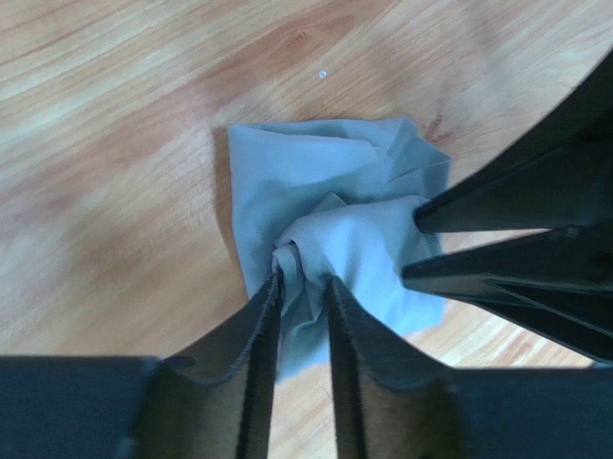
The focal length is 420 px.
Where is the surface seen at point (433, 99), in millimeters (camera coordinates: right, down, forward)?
(57, -58, 186)

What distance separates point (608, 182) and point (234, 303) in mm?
133

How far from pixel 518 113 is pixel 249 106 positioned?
14.1 centimetres

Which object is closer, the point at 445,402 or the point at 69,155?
the point at 445,402

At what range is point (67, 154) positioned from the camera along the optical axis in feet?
0.42

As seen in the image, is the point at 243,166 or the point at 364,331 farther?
the point at 243,166

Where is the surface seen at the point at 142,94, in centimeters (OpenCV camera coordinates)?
(-5.4, -4.4, 13.6)

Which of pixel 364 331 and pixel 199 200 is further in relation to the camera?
pixel 199 200

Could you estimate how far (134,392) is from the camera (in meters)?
0.04

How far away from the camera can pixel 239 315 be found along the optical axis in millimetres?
106

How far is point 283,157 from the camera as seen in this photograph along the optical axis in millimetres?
150

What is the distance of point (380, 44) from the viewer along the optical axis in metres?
0.17

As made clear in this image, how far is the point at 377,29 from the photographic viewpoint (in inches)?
6.62

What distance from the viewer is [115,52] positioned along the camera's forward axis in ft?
0.43

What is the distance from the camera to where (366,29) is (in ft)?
0.55

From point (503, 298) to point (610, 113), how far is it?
7.0 centimetres

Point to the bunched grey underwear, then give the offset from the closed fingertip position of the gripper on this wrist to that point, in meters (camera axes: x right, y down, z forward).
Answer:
(324, 182), offset (0.008, -0.038, 0.011)

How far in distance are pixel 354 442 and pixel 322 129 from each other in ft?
0.38
